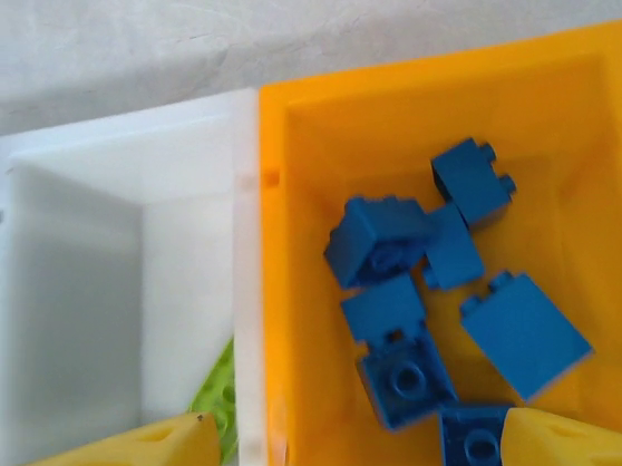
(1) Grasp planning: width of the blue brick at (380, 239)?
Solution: 0.043 meters.
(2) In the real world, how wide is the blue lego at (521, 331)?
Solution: 0.038 meters.
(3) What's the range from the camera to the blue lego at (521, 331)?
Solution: 0.164 meters.
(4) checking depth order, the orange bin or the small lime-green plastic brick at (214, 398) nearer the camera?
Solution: The orange bin.
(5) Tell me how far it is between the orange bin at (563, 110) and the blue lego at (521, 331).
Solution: 0.083 meters.
